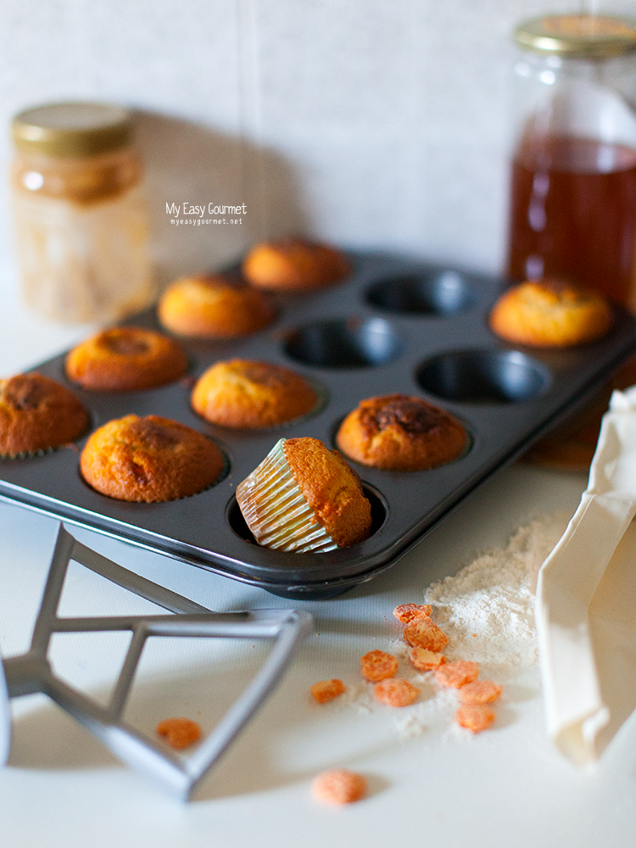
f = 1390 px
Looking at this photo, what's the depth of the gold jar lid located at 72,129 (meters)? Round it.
Maybe 0.85 meters.

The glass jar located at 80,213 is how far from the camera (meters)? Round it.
I'd say 0.87 meters.

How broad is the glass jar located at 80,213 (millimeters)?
Maybe 84 millimeters.

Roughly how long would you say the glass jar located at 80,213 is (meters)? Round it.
My estimate is 0.14 meters.

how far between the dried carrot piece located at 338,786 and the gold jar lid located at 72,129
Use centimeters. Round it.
roughly 47 centimeters

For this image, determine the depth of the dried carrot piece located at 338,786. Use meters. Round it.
I'd say 0.54 meters.

